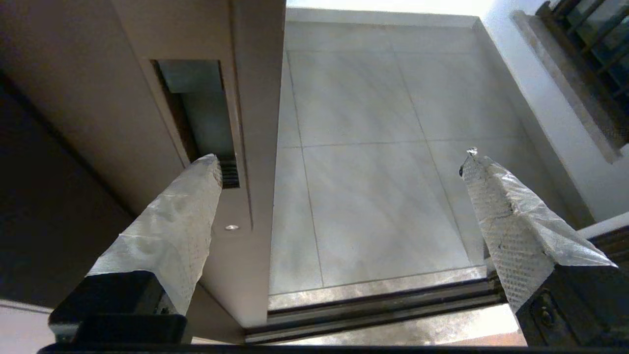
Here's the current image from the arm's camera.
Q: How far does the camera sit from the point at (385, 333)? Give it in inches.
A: I'd say 41.7 in.
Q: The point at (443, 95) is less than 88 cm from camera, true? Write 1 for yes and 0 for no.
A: 0
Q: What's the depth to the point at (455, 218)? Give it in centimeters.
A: Somewhere near 132.6 cm.
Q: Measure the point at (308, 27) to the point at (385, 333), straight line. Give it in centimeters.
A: The distance is about 149.0 cm.
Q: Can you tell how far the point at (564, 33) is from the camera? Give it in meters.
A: Roughly 1.464 m from the viewpoint.
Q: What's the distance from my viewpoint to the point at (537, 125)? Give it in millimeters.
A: Around 1564 mm.
